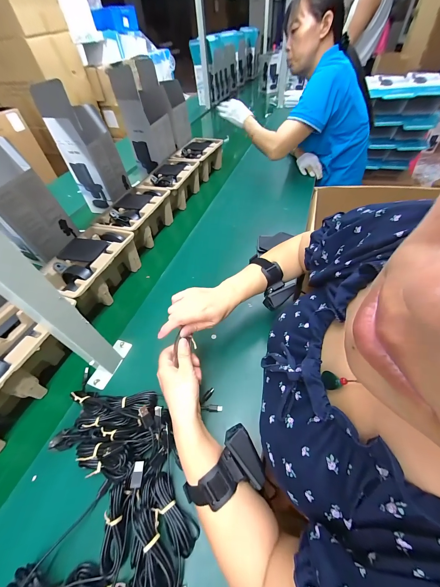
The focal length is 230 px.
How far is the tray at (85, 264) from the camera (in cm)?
58.4
